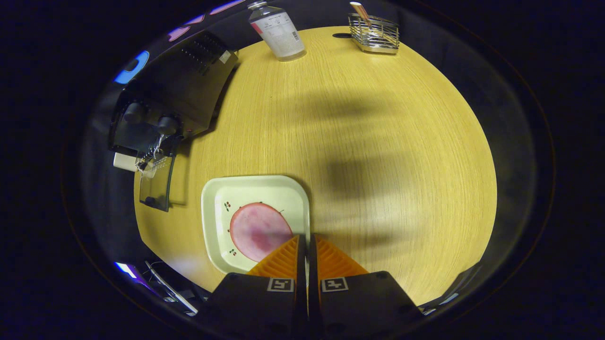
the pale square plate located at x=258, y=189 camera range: 6.6in
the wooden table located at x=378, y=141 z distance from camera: 5.5in
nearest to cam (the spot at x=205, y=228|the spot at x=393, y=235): the spot at x=393, y=235
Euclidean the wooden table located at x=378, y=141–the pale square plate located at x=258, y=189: 5.6in
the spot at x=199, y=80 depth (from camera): 5.6in
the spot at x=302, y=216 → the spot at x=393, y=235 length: 3.7in
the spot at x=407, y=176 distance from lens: 5.0in
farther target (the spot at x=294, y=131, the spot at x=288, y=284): the spot at x=294, y=131
